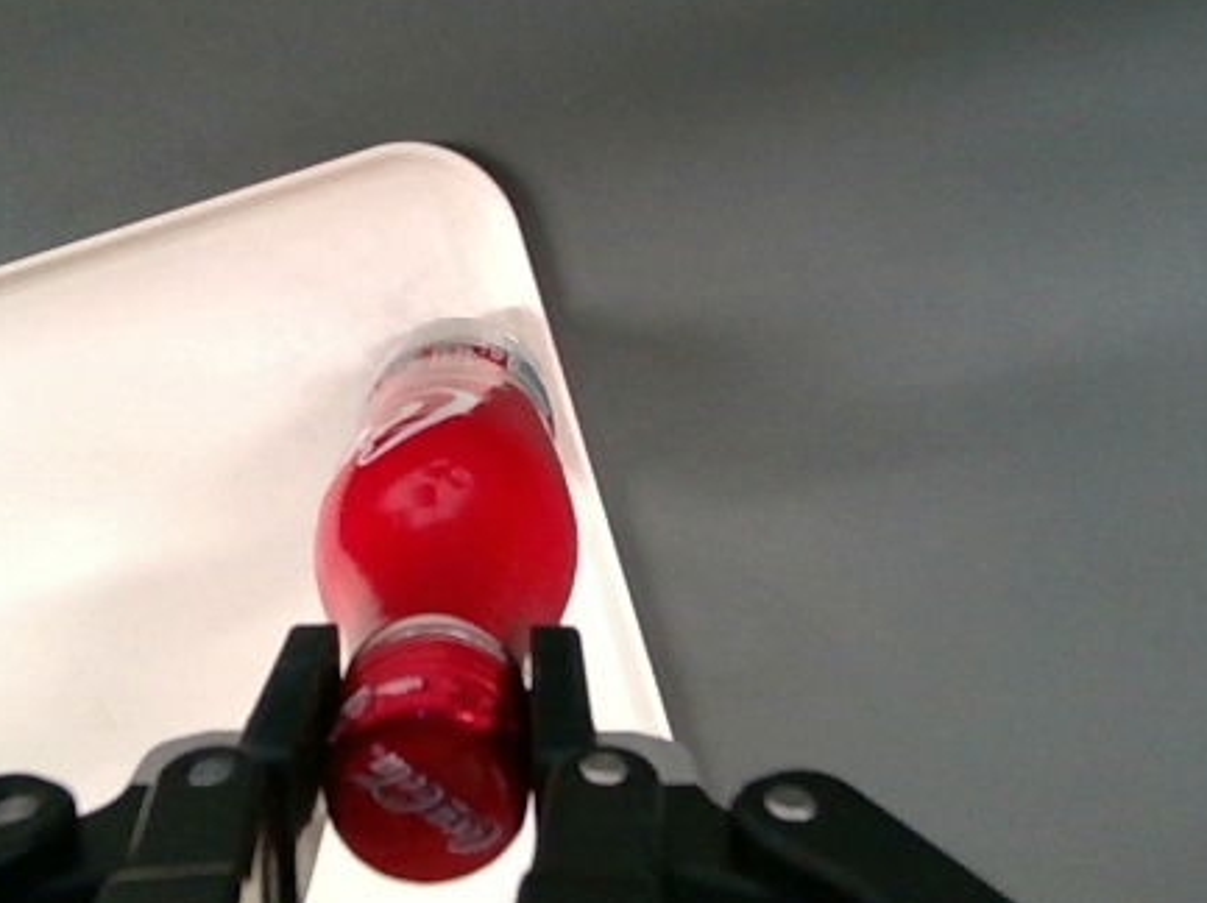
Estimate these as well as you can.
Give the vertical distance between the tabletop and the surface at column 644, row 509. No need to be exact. Its height is 0.00 m.
